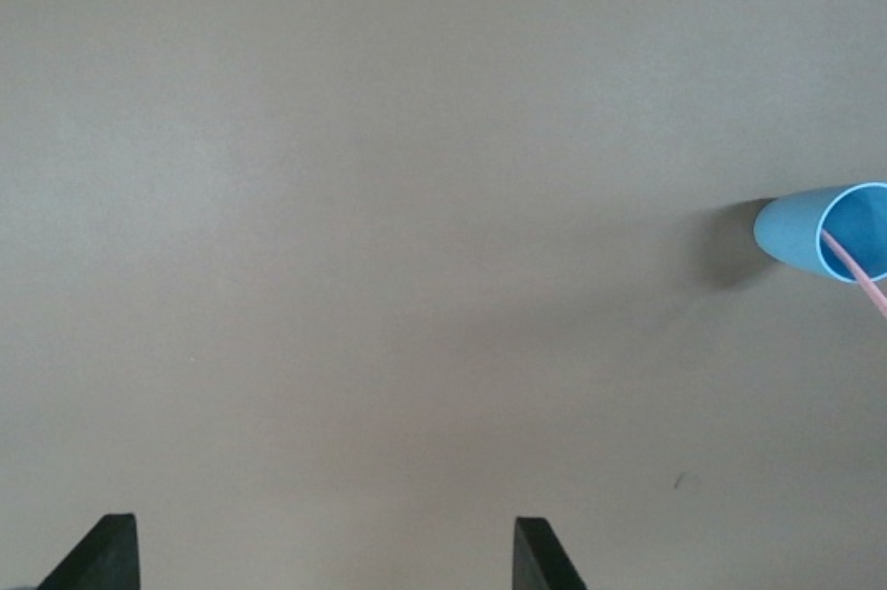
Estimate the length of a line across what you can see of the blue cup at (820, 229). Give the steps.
Real size ≈ 7.1 cm
Edge pixels: (820, 189), (820, 273)
Size in pixels = 273 − 189 = 84 px
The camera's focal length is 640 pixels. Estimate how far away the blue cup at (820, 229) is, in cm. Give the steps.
Depth = focal length × real size / size in pixels = 640 × 7.1 / 84 = 54.1 cm
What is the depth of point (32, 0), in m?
0.559
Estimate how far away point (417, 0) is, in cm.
55.7
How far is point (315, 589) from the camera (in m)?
0.661
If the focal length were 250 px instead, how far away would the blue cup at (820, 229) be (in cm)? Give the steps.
Depth = focal length × real size / size in pixels = 250 × 7.1 / 84 = 21.1 cm
